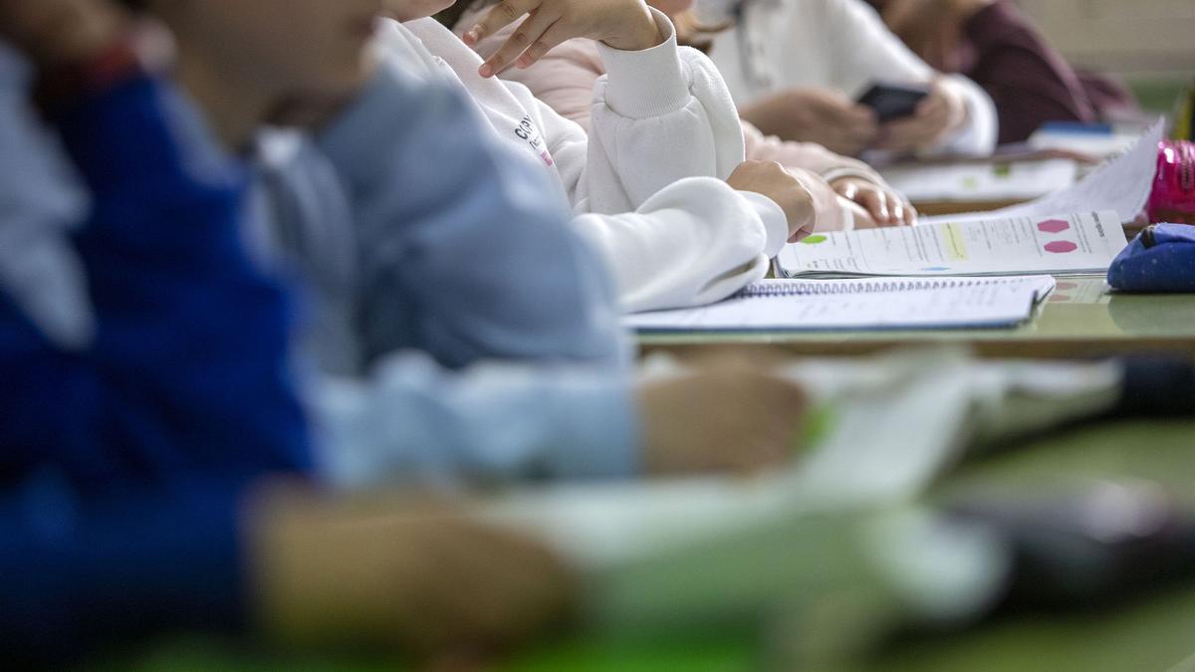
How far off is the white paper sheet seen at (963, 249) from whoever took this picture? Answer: 193.9 centimetres
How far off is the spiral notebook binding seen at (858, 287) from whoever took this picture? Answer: 173.6 centimetres
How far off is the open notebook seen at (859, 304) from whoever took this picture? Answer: 163.5 centimetres
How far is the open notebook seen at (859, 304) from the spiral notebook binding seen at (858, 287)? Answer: 10.3 centimetres
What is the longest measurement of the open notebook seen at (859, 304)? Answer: 30.7 centimetres
